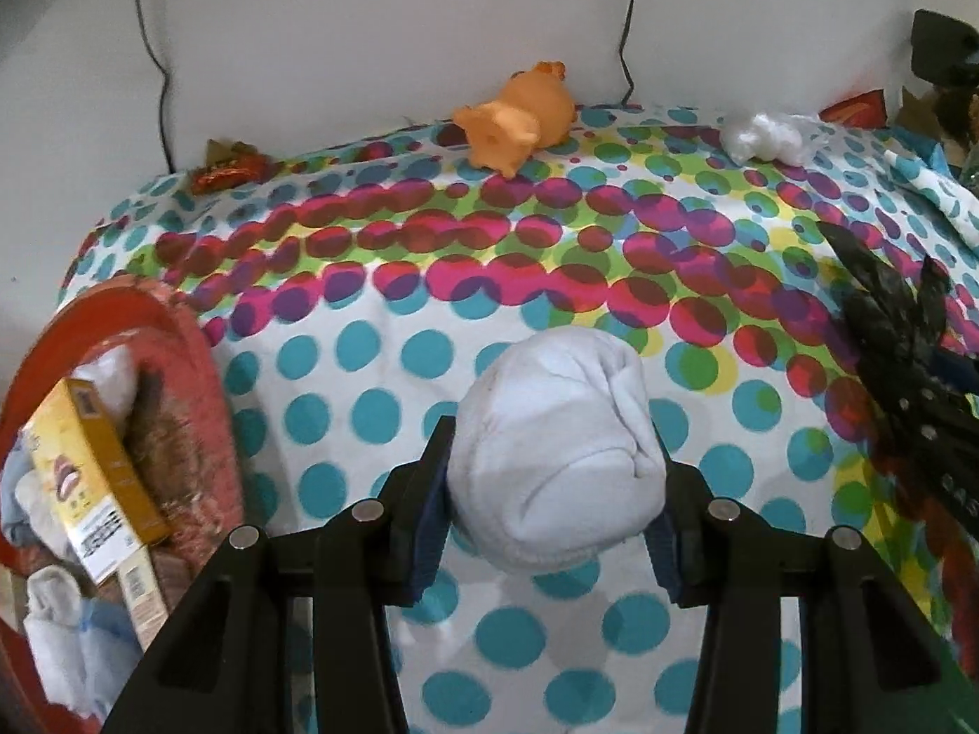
- the white cloth near (x=557, y=462) span across: 0.05 meters
- the white cloth near (x=557, y=462) depth from viewpoint: 0.08 meters
